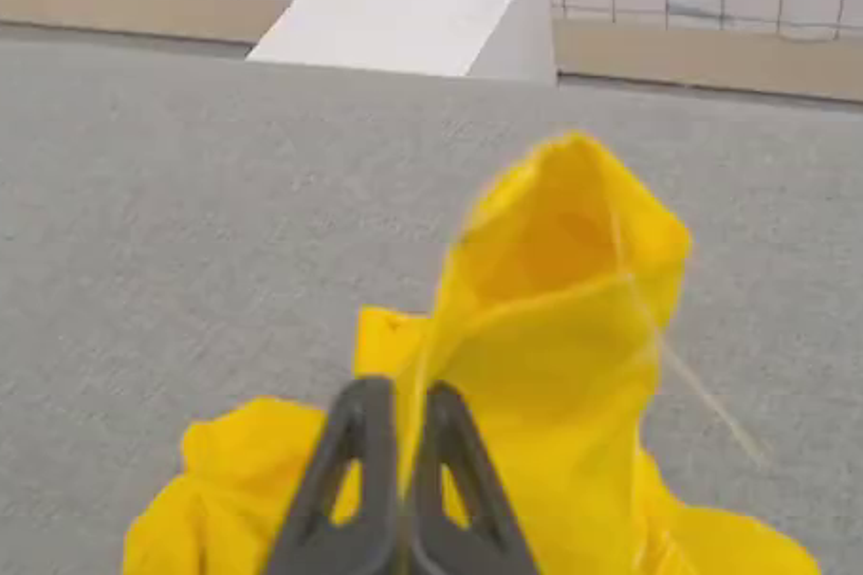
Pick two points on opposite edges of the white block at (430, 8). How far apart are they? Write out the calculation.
Actual span ≈ 24.4 cm
Edge pixels: (292, 0), (548, 16)
Apparent span = √((548 − 292)² + (16 − 0)²) = 256 px
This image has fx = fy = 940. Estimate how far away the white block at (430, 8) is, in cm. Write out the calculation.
Depth = focal length × actual span ÷ apparent span = 940 × 24.4 ÷ 256 = 89.6 cm
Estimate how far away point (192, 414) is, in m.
0.308
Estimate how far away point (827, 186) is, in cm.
32.4
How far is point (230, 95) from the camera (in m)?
0.444
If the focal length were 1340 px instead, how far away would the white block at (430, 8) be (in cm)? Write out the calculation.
Depth = focal length × actual span ÷ apparent span = 1340 × 24.4 ÷ 256 = 127.7 cm
